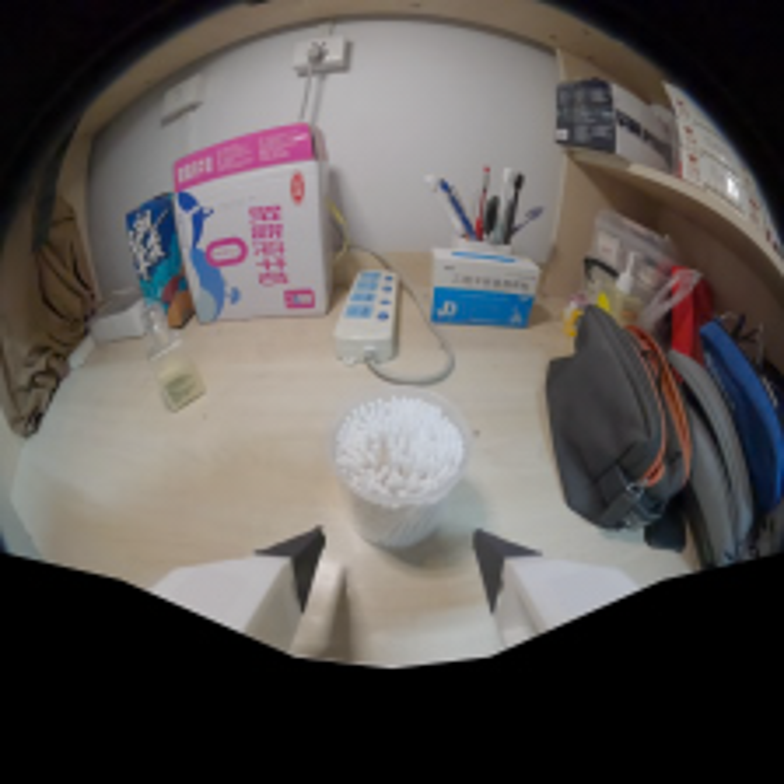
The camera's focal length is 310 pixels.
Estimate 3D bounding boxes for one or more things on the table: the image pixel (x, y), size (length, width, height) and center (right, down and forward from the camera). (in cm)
1. cotton swab container: [397, 456]; [7.6, 7.6, 7.7]; [0.5, 5.6, 19.3] cm

